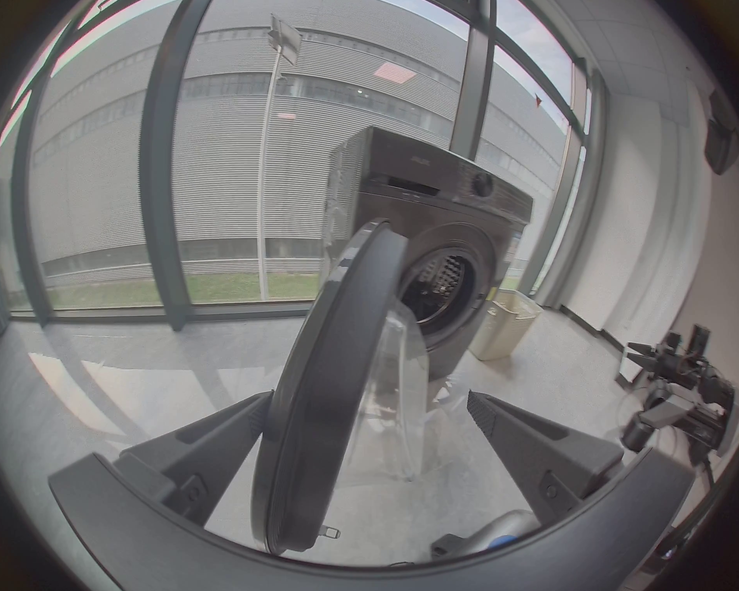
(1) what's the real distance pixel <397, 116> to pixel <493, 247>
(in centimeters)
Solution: roughly 80.7 cm
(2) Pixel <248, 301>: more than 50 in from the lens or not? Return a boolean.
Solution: false
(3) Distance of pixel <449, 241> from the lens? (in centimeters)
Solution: It's about 46.8 cm away.
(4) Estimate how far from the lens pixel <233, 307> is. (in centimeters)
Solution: 96.6 cm from the camera.
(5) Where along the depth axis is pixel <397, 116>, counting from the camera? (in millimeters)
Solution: Roughly 779 mm from the viewpoint.
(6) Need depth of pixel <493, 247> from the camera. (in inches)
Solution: About 20.9 in from the camera.
